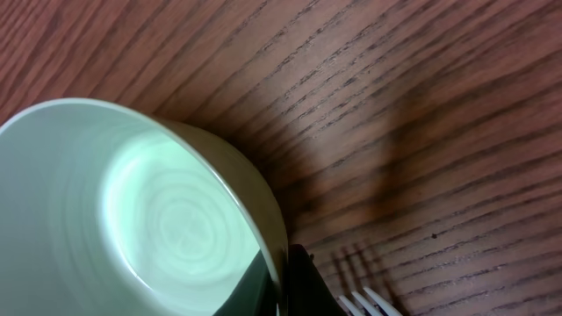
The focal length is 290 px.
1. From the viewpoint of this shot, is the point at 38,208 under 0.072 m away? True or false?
False.
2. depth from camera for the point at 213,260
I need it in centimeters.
13.2 cm.
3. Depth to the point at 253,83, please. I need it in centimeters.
11.2 cm.
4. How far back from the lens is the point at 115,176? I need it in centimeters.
13.8 cm.
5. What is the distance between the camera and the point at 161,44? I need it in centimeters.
12.0 cm.
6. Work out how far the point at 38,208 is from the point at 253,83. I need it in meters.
0.107 m.
